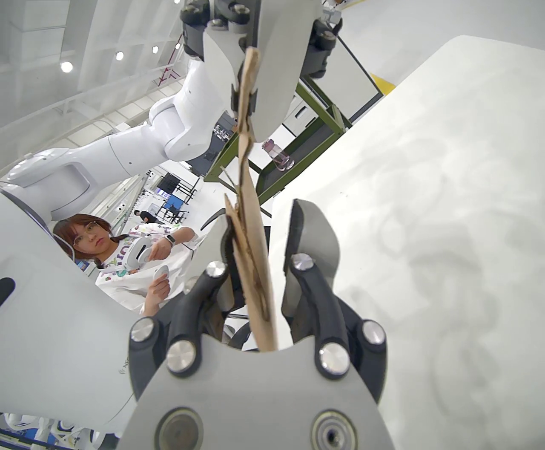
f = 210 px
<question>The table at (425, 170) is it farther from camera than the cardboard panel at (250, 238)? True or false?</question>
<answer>True.</answer>
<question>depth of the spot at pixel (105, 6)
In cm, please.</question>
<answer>Close to 313.9 cm.</answer>
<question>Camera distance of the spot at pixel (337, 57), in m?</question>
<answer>Around 1.146 m.</answer>
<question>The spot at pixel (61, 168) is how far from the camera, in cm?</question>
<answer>I'd say 35.8 cm.</answer>
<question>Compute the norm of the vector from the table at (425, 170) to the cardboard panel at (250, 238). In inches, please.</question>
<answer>I'd say 12.2 in.</answer>
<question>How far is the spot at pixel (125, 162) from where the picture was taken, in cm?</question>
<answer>Maybe 40.6 cm.</answer>
